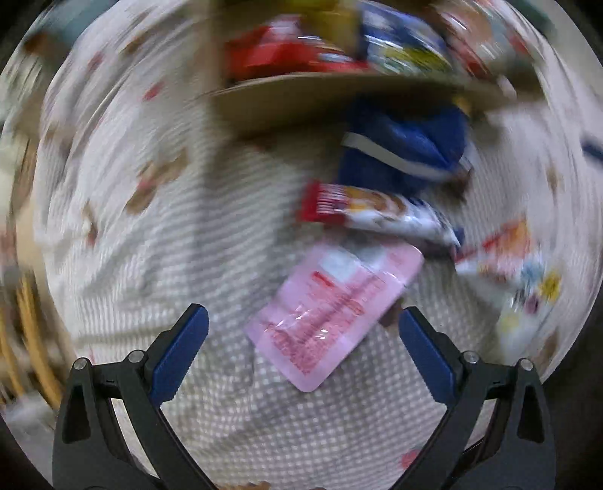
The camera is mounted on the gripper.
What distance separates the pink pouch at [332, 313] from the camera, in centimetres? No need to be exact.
13 cm, roughly.
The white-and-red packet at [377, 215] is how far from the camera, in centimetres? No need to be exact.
I'd estimate 12 cm.
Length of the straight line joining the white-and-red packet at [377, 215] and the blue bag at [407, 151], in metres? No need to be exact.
approx 0.04 m
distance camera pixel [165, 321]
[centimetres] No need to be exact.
Roughly 14 cm.
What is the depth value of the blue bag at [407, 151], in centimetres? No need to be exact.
About 12 cm.
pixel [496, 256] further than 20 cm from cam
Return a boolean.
false
